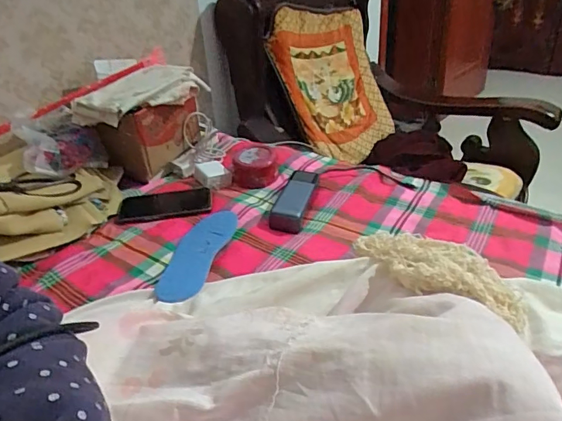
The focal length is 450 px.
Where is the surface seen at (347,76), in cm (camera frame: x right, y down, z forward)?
(21.8, -43.9, 145.6)

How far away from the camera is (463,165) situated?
1.396m

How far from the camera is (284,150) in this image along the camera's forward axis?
3.314 feet

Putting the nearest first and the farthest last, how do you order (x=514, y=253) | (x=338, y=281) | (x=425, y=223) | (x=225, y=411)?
1. (x=225, y=411)
2. (x=338, y=281)
3. (x=514, y=253)
4. (x=425, y=223)

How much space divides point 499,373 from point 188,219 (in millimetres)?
591

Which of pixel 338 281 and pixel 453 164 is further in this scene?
pixel 453 164

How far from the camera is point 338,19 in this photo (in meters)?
1.450

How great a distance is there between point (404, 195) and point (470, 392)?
54.8 cm

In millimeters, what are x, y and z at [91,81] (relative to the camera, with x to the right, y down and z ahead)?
(-398, -270, 948)

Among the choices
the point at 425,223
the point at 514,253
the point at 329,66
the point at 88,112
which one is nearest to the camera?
the point at 514,253

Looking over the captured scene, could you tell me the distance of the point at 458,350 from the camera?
1.083ft

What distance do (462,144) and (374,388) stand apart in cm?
140.1

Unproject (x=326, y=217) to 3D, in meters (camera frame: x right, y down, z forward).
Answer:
(0.078, 0.012, 0.770)

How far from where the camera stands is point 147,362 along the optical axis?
1.319 ft

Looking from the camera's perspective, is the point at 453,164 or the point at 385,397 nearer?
the point at 385,397

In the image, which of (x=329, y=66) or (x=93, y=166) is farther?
(x=329, y=66)

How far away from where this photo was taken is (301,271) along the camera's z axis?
0.570 meters

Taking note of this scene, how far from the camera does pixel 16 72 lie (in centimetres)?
86.9

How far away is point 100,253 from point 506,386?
602mm

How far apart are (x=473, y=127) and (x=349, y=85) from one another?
453mm

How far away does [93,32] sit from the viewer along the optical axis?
95.2 centimetres

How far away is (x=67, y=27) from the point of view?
909 mm

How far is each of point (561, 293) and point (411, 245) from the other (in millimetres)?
201
